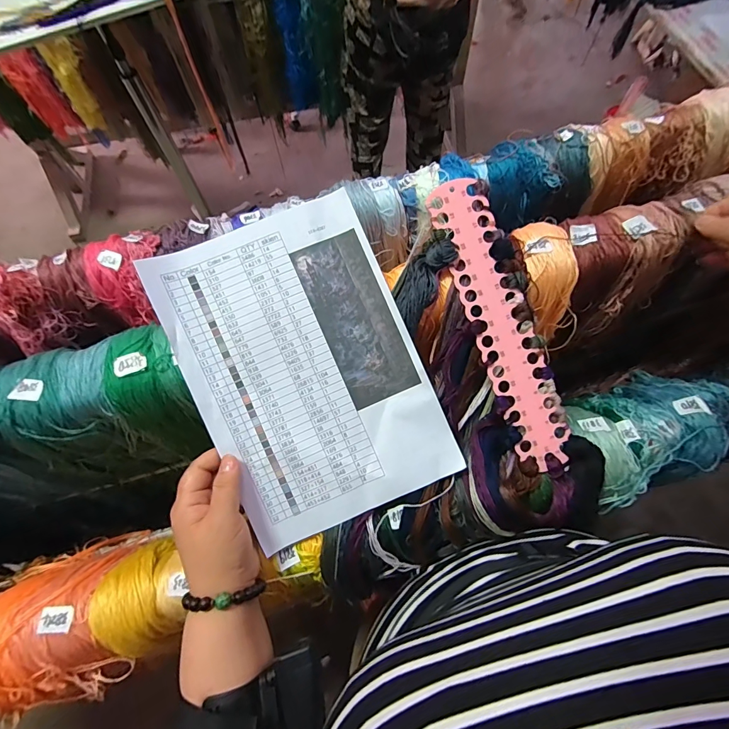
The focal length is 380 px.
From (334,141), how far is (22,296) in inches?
64.01

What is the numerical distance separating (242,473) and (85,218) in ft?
7.038

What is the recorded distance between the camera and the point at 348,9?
1.075 metres

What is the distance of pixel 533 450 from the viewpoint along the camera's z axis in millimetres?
379

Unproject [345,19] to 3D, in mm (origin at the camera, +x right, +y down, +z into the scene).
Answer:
(-56, -1000, 1106)

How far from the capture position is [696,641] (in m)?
0.179

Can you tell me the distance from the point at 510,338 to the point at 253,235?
269 mm

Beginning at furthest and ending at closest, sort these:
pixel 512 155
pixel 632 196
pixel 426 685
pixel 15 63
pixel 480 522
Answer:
1. pixel 15 63
2. pixel 632 196
3. pixel 512 155
4. pixel 480 522
5. pixel 426 685

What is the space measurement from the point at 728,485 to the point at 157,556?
1.772 metres

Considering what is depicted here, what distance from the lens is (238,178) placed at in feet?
6.217

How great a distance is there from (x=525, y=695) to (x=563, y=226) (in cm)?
40.7

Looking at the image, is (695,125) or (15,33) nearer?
(695,125)

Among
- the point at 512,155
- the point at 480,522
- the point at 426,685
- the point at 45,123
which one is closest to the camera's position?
the point at 426,685

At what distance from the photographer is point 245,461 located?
361mm

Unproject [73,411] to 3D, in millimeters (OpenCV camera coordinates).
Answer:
(-268, 43, 352)

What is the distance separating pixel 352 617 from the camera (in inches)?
17.86

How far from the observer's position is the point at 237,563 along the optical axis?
12.47 inches

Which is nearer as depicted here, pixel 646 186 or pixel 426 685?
pixel 426 685

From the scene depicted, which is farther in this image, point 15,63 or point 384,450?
point 15,63

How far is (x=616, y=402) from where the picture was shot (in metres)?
0.444

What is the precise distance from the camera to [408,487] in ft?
1.202

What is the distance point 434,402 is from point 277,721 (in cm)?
28.0

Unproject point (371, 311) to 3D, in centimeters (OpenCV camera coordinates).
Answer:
(0.7, -5.2, 37.3)
